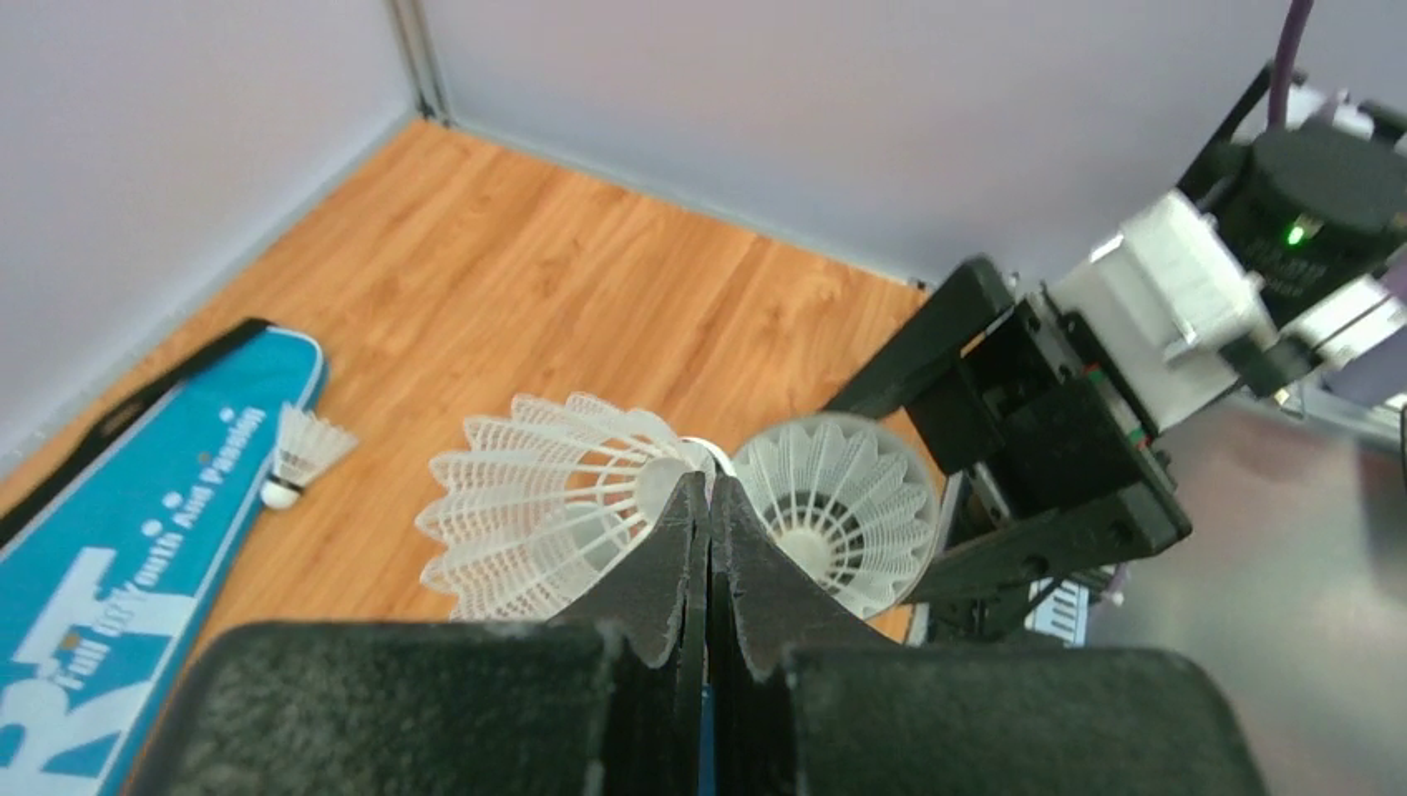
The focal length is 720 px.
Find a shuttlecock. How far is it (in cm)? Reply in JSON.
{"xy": [314, 443], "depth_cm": 56.5}
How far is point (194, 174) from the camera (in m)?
0.650
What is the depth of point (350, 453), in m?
0.603
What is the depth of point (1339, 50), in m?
0.524
